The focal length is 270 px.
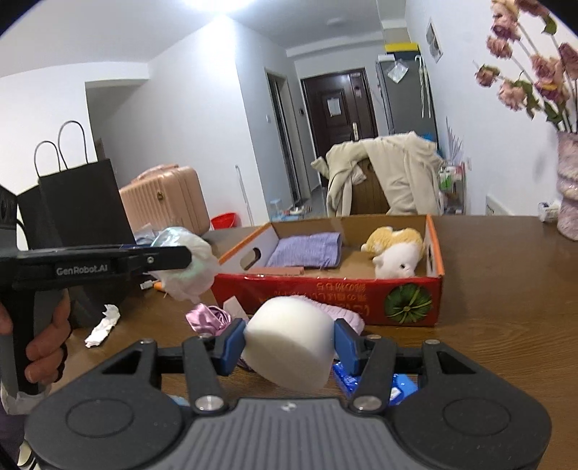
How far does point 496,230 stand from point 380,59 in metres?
2.748

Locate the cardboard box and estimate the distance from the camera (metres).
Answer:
(325, 293), 0.321 metres

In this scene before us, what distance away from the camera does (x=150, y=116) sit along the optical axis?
2897 mm

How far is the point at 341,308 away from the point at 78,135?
312.0 cm

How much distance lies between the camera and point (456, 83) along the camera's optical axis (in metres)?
1.275

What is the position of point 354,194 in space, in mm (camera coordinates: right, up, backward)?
(285, 294, -1144)

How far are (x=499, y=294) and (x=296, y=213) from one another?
2.957 m

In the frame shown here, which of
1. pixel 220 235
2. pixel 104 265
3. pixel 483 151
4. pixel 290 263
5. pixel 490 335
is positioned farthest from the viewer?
pixel 483 151

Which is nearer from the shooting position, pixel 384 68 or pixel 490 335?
pixel 490 335

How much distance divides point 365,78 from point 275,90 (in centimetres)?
161.3

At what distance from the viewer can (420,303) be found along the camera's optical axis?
0.909ft

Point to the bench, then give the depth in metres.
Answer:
(506, 307), 0.270 metres

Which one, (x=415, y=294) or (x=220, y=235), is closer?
(x=415, y=294)

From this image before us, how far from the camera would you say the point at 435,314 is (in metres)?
0.277

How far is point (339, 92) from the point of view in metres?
3.955

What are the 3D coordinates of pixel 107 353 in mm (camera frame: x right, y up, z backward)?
(-307, -154, -355)

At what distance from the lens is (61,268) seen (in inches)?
4.08

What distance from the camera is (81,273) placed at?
0.372ft

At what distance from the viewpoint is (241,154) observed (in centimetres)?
278.9
